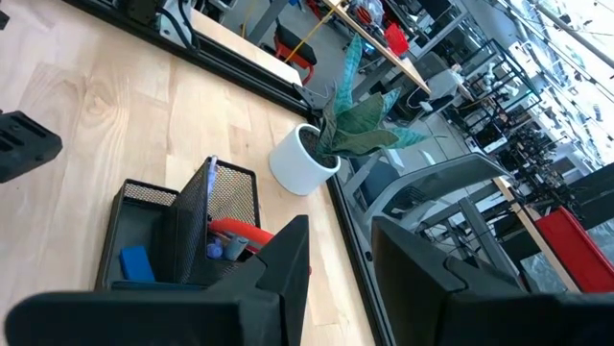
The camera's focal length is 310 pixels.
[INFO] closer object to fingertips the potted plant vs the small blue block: The small blue block.
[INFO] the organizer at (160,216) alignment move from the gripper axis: Left: 0.165 m, down: 0.099 m.
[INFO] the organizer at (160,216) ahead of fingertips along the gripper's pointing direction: 0.190 m.
